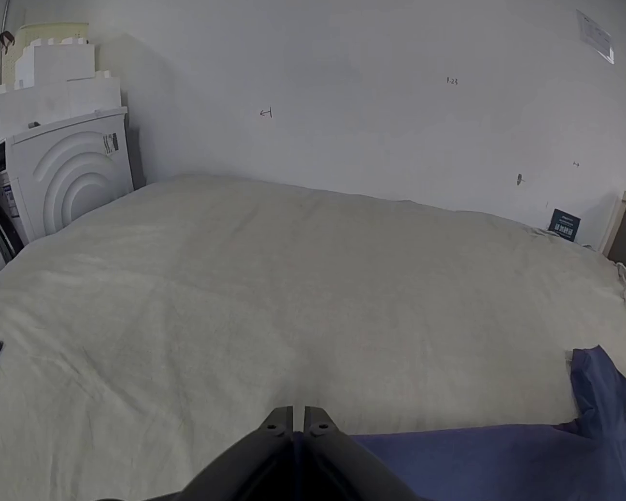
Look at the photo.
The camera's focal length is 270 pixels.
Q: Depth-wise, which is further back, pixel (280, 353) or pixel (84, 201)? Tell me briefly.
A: Pixel (84, 201) is deeper.
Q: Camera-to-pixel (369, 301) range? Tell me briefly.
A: Roughly 15.7 in.
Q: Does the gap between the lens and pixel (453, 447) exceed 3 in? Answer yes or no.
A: yes
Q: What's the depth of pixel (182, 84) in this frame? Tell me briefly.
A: I'd say 36.3 in.
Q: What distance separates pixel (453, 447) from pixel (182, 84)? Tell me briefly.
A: Estimated: 51.3 in.
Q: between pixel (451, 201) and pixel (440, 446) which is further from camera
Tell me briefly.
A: Looks like pixel (451, 201).
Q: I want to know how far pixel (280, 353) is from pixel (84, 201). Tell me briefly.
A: About 38.2 in.
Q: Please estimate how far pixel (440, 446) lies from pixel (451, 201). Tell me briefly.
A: Just about 38.3 in.
